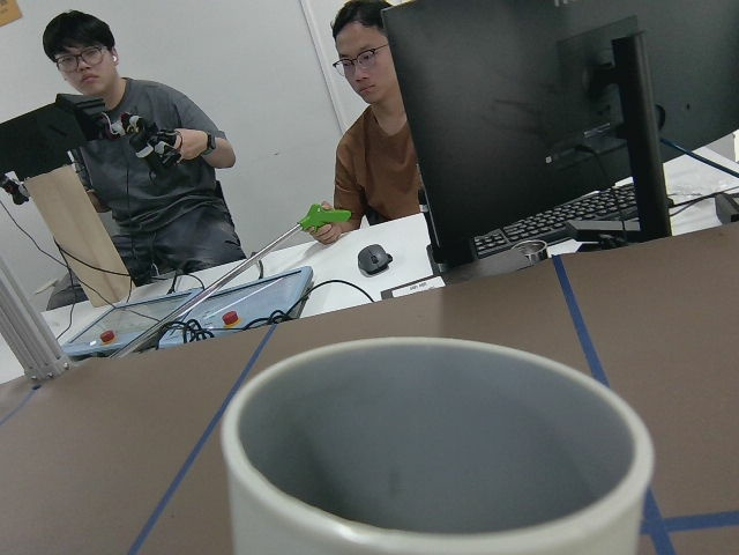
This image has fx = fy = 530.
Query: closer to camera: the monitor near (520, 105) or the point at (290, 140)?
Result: The monitor near (520, 105), by the look of it.
